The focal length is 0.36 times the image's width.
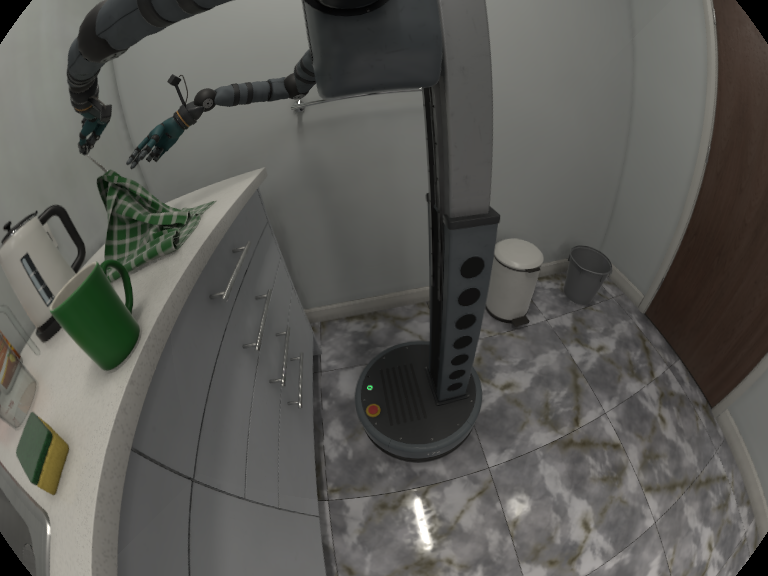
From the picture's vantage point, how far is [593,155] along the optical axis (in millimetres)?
1070

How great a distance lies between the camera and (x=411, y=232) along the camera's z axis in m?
1.244

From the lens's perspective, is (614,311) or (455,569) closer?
(455,569)

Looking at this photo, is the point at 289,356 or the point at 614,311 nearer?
the point at 289,356

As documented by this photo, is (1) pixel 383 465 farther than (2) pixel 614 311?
No

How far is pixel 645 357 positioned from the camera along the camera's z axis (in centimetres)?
96.7

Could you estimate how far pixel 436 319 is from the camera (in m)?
0.666

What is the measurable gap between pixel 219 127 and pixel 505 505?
173.9cm

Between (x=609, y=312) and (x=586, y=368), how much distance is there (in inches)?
19.54

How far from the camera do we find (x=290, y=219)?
3.618 feet

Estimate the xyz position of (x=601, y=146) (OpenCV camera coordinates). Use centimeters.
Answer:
(120.4, -78.3, 103.5)

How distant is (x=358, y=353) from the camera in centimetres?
129.8

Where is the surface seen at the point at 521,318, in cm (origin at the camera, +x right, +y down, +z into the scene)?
(70.5, 15.6, 127.9)

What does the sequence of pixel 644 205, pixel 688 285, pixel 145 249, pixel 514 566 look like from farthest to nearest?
pixel 644 205, pixel 688 285, pixel 514 566, pixel 145 249

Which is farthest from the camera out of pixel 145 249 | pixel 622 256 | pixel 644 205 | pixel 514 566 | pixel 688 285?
pixel 622 256

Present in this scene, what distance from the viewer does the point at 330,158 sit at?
0.971m

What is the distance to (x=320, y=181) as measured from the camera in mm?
1023

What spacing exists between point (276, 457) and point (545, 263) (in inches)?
66.48

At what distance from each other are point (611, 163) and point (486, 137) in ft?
4.910

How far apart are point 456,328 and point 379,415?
0.435 m

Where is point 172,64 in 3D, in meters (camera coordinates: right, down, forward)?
(-0.803, -0.849, 0.562)

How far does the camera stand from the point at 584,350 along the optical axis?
3.626 feet

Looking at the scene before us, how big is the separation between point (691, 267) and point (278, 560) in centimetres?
199.9
